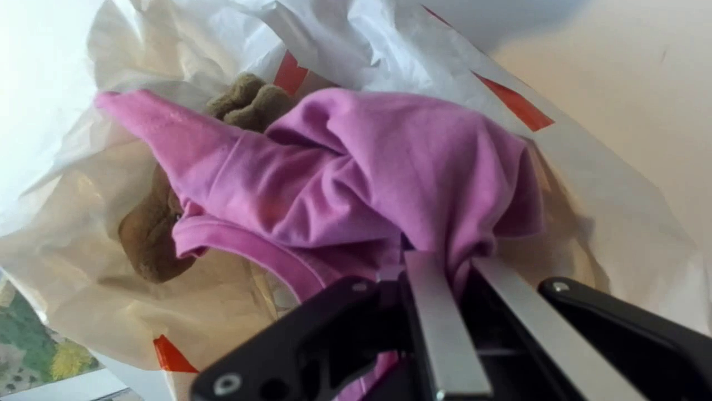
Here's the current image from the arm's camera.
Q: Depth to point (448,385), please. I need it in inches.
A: I'd say 2.8 inches.
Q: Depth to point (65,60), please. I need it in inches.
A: I'd say 10.9 inches.
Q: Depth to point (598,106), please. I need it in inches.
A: I'd say 11.4 inches.
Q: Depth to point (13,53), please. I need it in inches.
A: I'd say 10.9 inches.
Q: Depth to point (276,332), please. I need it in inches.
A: I'd say 3.7 inches.
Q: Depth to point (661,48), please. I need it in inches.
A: I'd say 10.6 inches.
